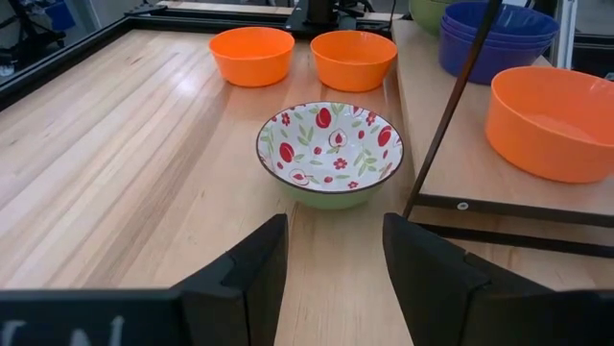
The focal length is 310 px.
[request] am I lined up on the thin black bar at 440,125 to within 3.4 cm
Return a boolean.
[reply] False
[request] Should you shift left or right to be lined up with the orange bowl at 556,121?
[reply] right
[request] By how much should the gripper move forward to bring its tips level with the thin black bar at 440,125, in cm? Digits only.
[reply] 9.4
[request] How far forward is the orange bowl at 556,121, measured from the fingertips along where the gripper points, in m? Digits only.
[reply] 0.191
